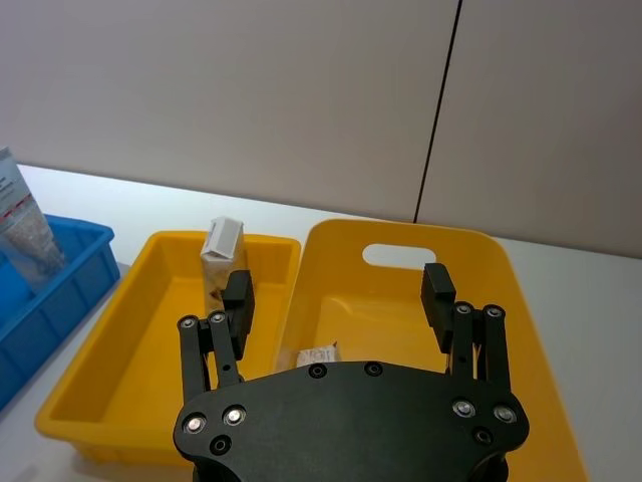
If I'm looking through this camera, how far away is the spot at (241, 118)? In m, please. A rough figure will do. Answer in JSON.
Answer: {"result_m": 0.58}
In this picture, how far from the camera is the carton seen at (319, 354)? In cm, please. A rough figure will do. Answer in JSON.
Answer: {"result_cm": 35}
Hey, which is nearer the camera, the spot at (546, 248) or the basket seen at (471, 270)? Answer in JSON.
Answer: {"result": "basket seen at (471, 270)"}
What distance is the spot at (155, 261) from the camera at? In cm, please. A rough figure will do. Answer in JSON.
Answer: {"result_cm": 47}
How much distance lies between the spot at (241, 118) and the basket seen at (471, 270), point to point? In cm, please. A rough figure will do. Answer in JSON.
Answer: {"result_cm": 38}
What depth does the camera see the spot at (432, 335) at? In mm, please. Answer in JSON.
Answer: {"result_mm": 455}
